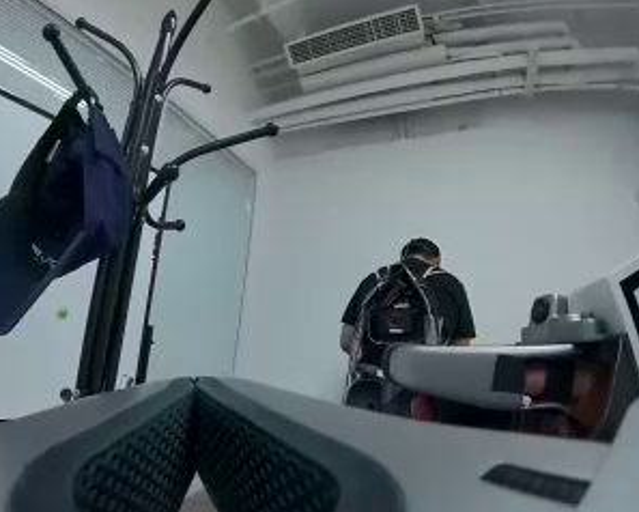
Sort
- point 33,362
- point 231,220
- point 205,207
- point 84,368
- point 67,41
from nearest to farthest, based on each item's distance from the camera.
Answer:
point 84,368 < point 33,362 < point 67,41 < point 205,207 < point 231,220

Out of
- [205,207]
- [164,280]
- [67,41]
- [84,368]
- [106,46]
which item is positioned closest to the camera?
[84,368]

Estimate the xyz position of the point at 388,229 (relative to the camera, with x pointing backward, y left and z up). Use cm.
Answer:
(-249.3, -50.7, 19.2)

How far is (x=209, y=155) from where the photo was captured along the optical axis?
6.680 ft

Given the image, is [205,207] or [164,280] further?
[205,207]

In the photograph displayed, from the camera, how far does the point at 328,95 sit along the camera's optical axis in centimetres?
229.2

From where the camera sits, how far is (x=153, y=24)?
1.423m

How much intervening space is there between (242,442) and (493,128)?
9.691ft

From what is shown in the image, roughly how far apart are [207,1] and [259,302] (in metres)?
2.321

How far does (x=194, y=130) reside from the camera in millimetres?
1837

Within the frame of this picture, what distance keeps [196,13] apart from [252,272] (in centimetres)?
231.0

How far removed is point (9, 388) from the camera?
0.563 metres

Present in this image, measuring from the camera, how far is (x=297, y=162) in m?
2.737

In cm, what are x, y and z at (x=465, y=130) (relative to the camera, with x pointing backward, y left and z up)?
(-251.9, -118.8, 93.6)

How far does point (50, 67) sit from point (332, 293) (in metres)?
2.236

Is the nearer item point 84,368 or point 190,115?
point 84,368

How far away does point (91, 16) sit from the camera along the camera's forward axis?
3.392 ft

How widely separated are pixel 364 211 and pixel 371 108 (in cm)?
76.2

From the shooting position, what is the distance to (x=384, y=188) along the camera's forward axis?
8.389ft

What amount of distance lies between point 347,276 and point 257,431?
2414mm

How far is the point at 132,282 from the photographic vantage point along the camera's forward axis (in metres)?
0.375

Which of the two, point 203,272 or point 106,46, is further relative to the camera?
point 203,272

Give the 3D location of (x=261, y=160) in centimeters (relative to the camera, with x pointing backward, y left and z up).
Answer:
(-266.5, 46.5, 81.4)
